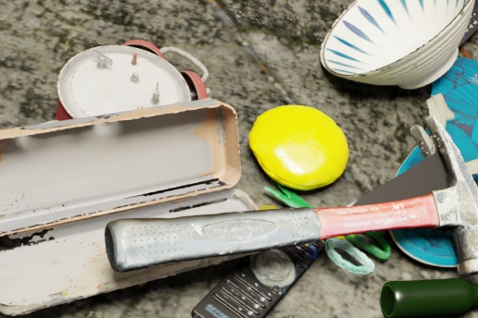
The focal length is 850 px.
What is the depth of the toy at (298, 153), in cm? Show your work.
Edges: (250, 147), (348, 147)
Physical span across the view: about 9.0 cm
Span in the image = 348 - 250 = 98 px
Depth = focal length * physical span / span in the image = 850 * 9.0 / 98 = 78.1 cm
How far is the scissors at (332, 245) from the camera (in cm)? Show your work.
Edges: (264, 191), (391, 252)
Physical span across the view: about 12.1 cm
Span in the image = sqrt((391 - 264)^2 + (252 - 191)^2) = 141 px
Depth = focal length * physical span / span in the image = 850 * 12.1 / 141 = 72.9 cm
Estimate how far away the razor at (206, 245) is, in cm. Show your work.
Edges: (124, 250), (291, 236)
Physical span across the view: about 13.6 cm
Span in the image = sqrt((291 - 124)^2 + (250 - 236)^2) = 168 px
Depth = focal length * physical span / span in the image = 850 * 13.6 / 168 = 68.8 cm
